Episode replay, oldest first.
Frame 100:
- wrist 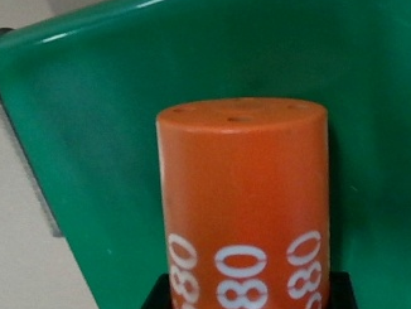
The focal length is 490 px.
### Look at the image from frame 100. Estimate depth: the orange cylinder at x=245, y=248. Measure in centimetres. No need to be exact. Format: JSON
{"result_cm": 12}

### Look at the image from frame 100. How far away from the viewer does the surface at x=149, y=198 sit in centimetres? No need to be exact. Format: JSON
{"result_cm": 18}

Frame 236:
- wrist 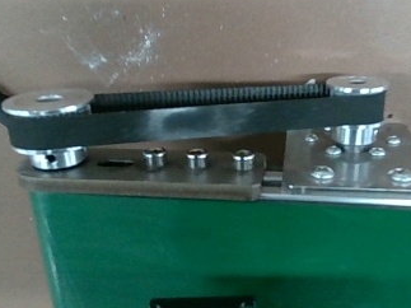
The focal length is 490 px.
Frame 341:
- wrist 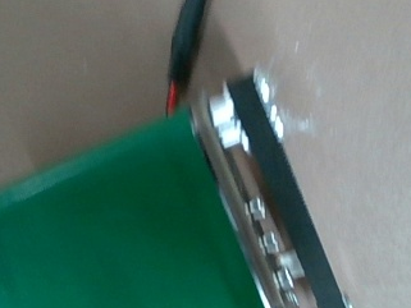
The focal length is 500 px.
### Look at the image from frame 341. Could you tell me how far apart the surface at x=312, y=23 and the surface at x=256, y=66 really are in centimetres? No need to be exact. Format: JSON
{"result_cm": 3}

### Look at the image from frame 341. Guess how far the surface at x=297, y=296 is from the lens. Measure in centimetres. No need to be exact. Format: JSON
{"result_cm": 20}

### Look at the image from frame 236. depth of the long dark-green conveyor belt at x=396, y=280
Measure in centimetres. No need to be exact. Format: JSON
{"result_cm": 15}

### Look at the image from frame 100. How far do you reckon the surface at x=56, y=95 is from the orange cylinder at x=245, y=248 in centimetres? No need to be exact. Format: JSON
{"result_cm": 10}

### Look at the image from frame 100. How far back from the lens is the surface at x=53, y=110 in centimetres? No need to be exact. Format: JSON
{"result_cm": 18}

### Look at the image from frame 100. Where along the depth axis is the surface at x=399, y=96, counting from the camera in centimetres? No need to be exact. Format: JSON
{"result_cm": 14}

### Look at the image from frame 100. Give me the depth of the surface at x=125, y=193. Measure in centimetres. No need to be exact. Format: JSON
{"result_cm": 19}

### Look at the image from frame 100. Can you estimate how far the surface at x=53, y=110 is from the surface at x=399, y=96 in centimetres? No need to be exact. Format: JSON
{"result_cm": 12}

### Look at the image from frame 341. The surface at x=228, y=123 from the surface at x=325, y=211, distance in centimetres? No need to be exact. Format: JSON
{"result_cm": 9}

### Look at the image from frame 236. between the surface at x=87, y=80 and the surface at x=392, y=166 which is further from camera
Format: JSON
{"result": "surface at x=87, y=80"}

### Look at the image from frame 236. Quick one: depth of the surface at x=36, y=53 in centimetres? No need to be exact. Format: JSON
{"result_cm": 22}

